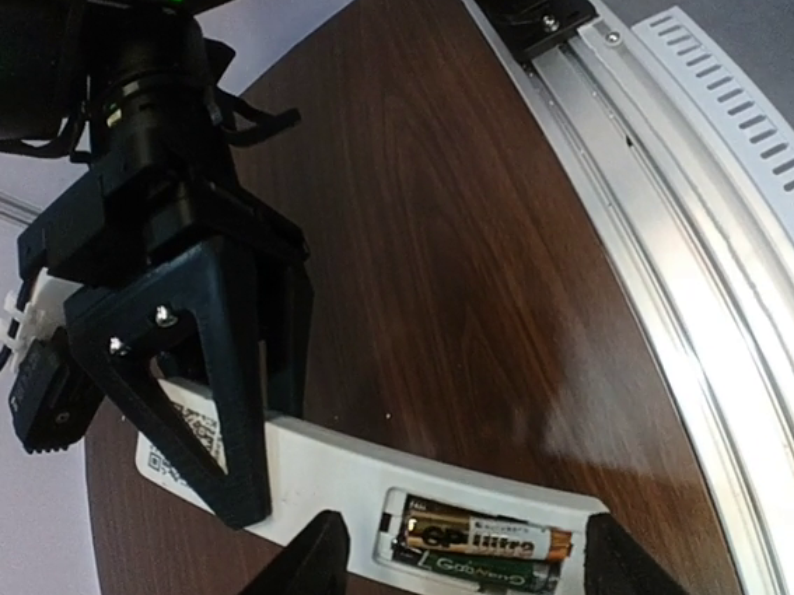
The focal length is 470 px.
- Moving forward 2cm, would the gripper's fingertips stop short of the QR-code label?
= Yes.
- With fingertips that can travel 1cm in a straight line, would the gripper manage to reach the glinting battery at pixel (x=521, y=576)?
= No.
- If the glinting battery were picked up and set down at the QR-code label, which way would it have moved across the image: left or right?
= left
- If someone slid the glinting battery over to the QR-code label, would it travel up or down in the frame?
= up
